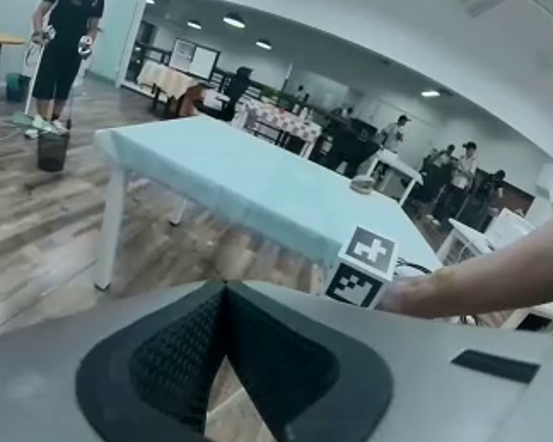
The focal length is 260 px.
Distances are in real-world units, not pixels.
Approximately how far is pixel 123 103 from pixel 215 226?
2924 mm

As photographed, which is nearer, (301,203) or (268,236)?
(268,236)

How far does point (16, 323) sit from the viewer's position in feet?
2.172

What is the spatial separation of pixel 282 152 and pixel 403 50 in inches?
132.06

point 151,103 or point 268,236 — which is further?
point 151,103

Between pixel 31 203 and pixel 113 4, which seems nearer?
pixel 31 203

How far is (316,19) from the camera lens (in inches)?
122.12

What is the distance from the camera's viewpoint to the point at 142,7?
3151 mm

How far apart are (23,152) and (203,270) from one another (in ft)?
5.261

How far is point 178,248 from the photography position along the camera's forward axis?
1471 mm

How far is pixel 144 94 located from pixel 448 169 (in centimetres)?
590.2

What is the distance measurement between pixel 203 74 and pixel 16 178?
8.626ft

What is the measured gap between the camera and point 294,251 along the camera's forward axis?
741mm

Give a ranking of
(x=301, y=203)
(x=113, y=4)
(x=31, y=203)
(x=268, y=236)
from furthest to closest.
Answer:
(x=113, y=4) > (x=31, y=203) > (x=301, y=203) > (x=268, y=236)

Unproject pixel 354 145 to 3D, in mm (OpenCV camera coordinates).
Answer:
(873, -792, 2774)

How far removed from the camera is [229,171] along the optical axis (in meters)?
0.797

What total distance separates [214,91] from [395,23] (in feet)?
9.370

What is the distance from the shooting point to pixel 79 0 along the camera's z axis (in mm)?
1111

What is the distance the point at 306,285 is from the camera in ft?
5.779

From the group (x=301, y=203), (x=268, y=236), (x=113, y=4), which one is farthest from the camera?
(x=113, y=4)

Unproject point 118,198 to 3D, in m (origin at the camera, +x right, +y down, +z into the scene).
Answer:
(-0.541, -0.057, 0.789)

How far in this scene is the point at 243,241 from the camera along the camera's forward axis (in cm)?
184.0

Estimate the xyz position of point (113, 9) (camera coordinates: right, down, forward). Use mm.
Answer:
(-2764, -3642, 2920)
